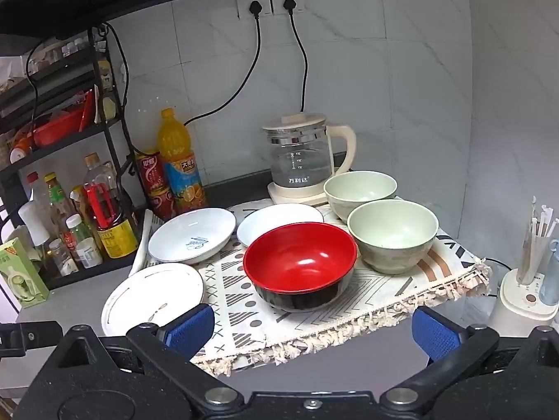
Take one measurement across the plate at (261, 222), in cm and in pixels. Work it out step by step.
Actual size ≈ 16.4 cm
Opposite edges: (237, 233), (314, 208)
Apparent size = √((314 − 237)² + (233 − 208)²) = 81 px
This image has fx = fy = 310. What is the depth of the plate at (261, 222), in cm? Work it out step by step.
Depth = focal length × actual size / apparent size = 310 × 16.4 / 81 = 62.8 cm
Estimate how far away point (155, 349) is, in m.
0.071
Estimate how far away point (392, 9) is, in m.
0.697
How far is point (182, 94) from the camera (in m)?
0.641
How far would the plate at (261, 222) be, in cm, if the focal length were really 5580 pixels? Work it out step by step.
Depth = focal length × actual size / apparent size = 5580 × 16.4 / 81 = 1129.8 cm
